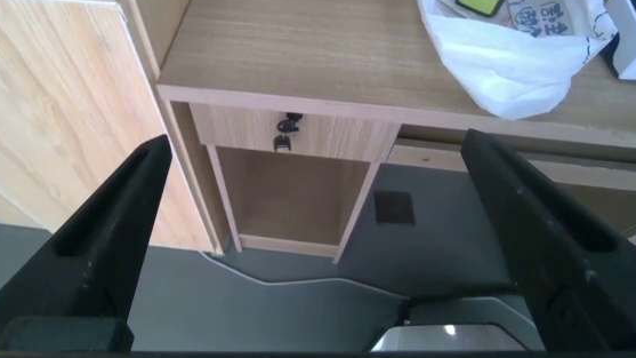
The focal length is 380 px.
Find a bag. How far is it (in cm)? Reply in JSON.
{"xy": [514, 55], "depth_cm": 41.1}
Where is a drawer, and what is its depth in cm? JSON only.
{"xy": [331, 136], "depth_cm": 54.1}
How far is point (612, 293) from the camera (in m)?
0.07
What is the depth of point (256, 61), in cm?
49.3
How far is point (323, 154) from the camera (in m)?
0.58
